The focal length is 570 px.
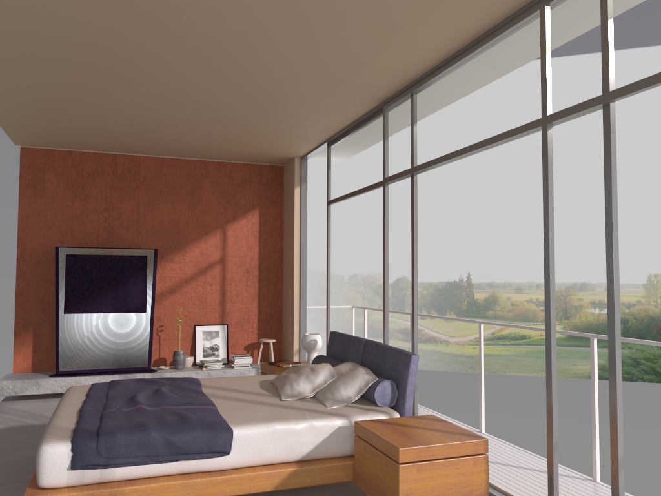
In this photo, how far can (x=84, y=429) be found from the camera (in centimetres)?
333

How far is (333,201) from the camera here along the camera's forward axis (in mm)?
6872

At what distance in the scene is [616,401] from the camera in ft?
9.46

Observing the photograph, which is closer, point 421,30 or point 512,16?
point 512,16

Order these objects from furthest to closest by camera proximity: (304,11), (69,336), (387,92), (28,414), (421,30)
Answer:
(69,336) → (28,414) → (387,92) → (421,30) → (304,11)

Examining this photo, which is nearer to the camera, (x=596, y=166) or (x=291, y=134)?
(x=291, y=134)

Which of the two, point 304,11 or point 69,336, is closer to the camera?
point 304,11

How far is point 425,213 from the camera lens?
24371mm

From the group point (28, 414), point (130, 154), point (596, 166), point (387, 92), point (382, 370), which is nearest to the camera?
point (382, 370)

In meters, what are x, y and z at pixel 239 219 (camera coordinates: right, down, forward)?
(-1.32, -0.40, 8.25)

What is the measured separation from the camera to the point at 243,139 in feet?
22.8

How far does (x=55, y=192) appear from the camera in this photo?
7.45 m

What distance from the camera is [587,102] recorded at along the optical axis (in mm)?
3064

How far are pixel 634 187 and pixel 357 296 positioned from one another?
463 inches

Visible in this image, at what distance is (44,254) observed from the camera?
24.2 ft

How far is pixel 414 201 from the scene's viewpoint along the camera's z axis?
496 centimetres

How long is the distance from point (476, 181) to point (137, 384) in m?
20.9

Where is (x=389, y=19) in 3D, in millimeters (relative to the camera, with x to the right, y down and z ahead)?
(386, -1494, 3737)

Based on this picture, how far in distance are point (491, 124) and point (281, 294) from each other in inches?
704

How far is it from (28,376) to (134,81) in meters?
4.10

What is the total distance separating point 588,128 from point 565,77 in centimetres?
230

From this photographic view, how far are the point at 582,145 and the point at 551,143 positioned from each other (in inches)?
835

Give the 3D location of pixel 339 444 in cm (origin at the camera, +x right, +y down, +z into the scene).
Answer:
(6, 126, 368)
